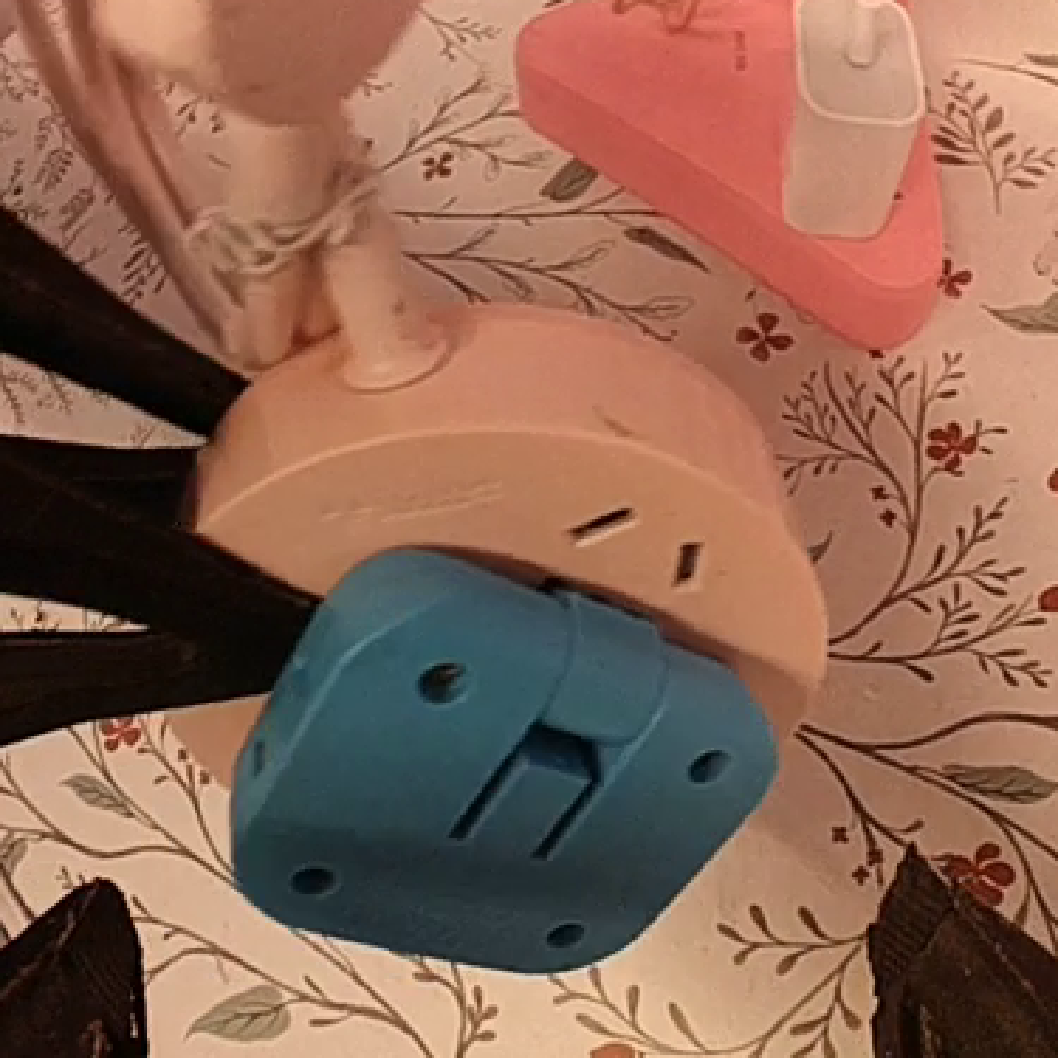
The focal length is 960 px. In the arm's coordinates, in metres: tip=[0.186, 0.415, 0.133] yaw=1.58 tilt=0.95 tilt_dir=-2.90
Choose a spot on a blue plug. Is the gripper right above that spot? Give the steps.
Blue plug: pixel (492, 765)
Going straight down, the gripper lands at: (591, 928)
Error right in the image ≈ -0.004 m
Error up in the image ≈ 0.021 m
Image right, in the arm's axes = (cos(yaw), sin(yaw)) = (cos(1.58), sin(1.58)) = (-0.009, 1.000)
Image up, in the arm's axes = (-sin(yaw), cos(yaw)) = (-1.000, -0.009)
Move = error right · image right + error up · image up = -0.004 · (-0.009, 1.000) + 0.021 · (-1.000, -0.009) = (-0.021, -0.004) m
Target = tip + move = (0.186, 0.415) + (-0.021, -0.004) = (0.165, 0.411) m
Distance to move = √((-0.021)² + (-0.004)²) = 0.021 m
Lined up (within 0.02 m)? 0.021 ≥ 0.02, so no
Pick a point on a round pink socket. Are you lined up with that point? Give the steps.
Round pink socket: pixel (520, 469)
Going straight down, the gripper lands at: (591, 928)
Error right in the image ≈ 0.005 m (measured in the arm's xy plane; from this camera angle, the point appears left of the landing spot)
Error up in the image ≈ 0.052 m
Image right, in the arm's axes = (cos(yaw), sin(yaw)) = (cos(1.58), sin(1.58)) = (-0.009, 1.000)
Image up, in the arm's axes = (-sin(yaw), cos(yaw)) = (-1.000, -0.009)
Move = error right · image right + error up · image up = 0.005 · (-0.009, 1.000) + 0.052 · (-1.000, -0.009) = (-0.052, 0.005) m
Target = tip + move = (0.186, 0.415) + (-0.052, 0.005) = (0.134, 0.420) m
Distance to move = √((-0.052)² + 0.005²) = 0.052 m
Lined up (within 0.02 m)? 0.052 ≥ 0.02, so no
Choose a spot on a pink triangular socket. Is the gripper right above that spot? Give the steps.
Pink triangular socket: pixel (718, 145)
Going straight down, the gripper lands at: (591, 928)
Error right in the image ≈ 0.035 m
Error up in the image ≈ 0.176 m
Image right, in the arm's axes = (cos(yaw), sin(yaw)) = (cos(1.58), sin(1.58)) = (-0.009, 1.000)
Image up, in the arm's axes = (-sin(yaw), cos(yaw)) = (-1.000, -0.009)
Move = error right · image right + error up · image up = 0.035 · (-0.009, 1.000) + 0.176 · (-1.000, -0.009) = (-0.176, 0.033) m
Target = tip + move = (0.186, 0.415) + (-0.176, 0.033) = (0.010, 0.448) m
Distance to move = √((-0.176)² + 0.033²) = 0.179 m
Lined up (within 0.02 m)? 0.179 ≥ 0.02, so no
